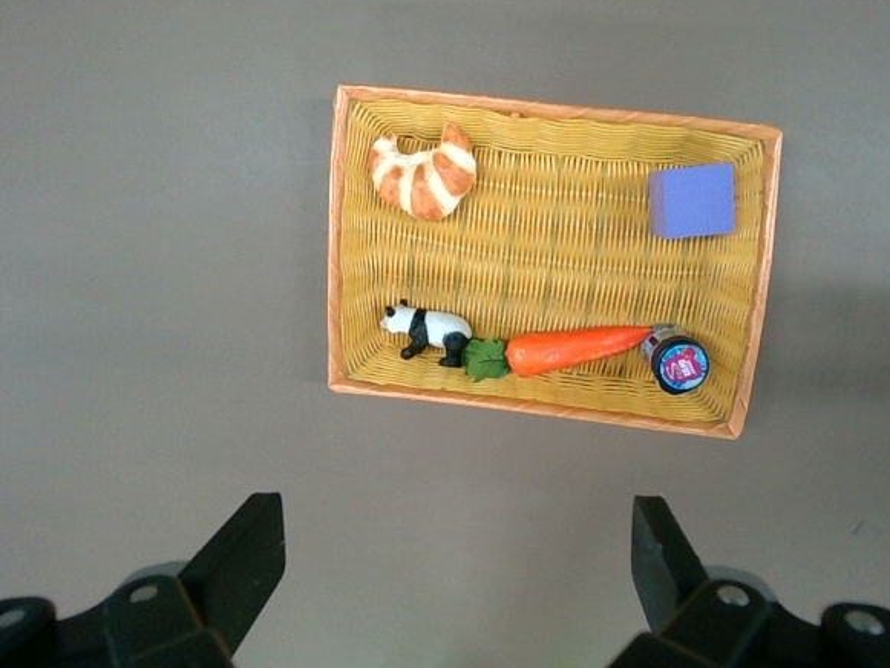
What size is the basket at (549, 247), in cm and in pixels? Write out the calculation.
Actual size ~ 40.0 cm
Edge pixels: (330, 235), (766, 283)
Apparent size = sqrt((766 - 330)**2 + (283 - 235)**2) = 439 px
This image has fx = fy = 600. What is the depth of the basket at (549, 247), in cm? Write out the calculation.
Depth = focal length * actual size / apparent size = 600 * 40.0 / 439 = 54.7 cm
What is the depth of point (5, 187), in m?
0.63
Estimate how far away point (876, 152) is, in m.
0.57
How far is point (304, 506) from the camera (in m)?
0.66
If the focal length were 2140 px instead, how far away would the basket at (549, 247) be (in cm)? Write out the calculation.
Depth = focal length * actual size / apparent size = 2140 * 40.0 / 439 = 195.0 cm
